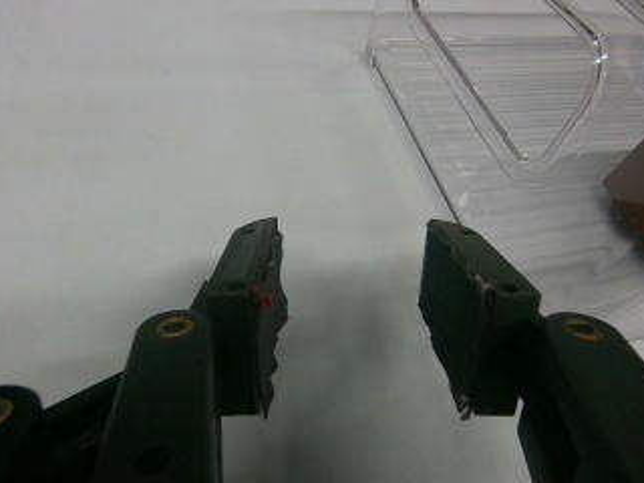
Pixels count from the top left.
Where along the depth axis is the spot at (590, 240), counting from the camera?
A. 0.104 metres
B. 0.276 metres
C. 0.170 metres
Answer: C. 0.170 metres
How far does the camera sit from the bin near (530, 121)?
A. 0.342 metres
B. 0.543 metres
C. 0.215 metres
Answer: C. 0.215 metres
which is deeper the spot at (127, 153) or the spot at (475, 451)
A. the spot at (475, 451)
B. the spot at (127, 153)
Answer: B. the spot at (127, 153)
I want to know how far the spot at (29, 133) is from the camera.
A. 0.079 metres
B. 0.038 metres
C. 0.163 metres
Answer: C. 0.163 metres
